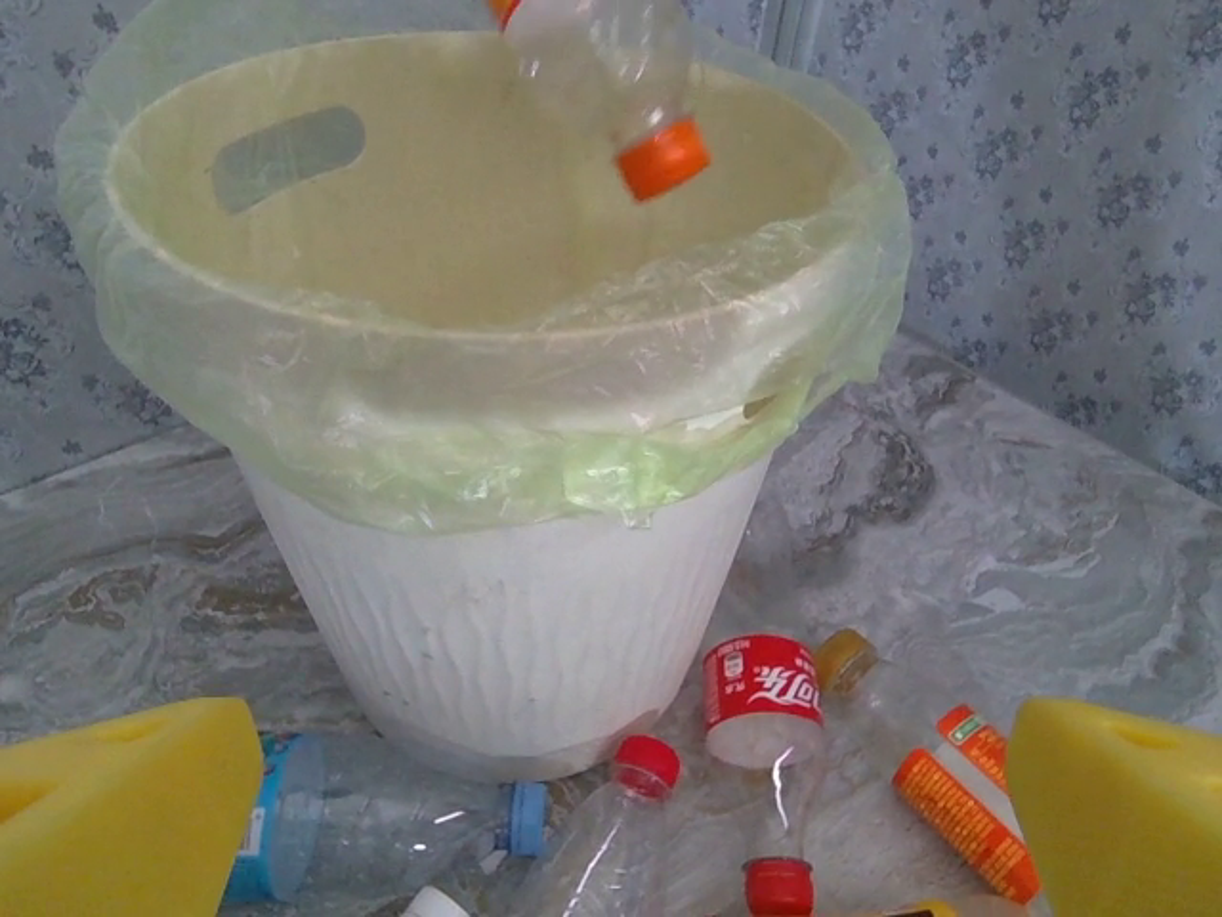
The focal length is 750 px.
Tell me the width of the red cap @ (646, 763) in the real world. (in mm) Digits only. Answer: 31
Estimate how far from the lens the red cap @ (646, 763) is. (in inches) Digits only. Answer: 14.3
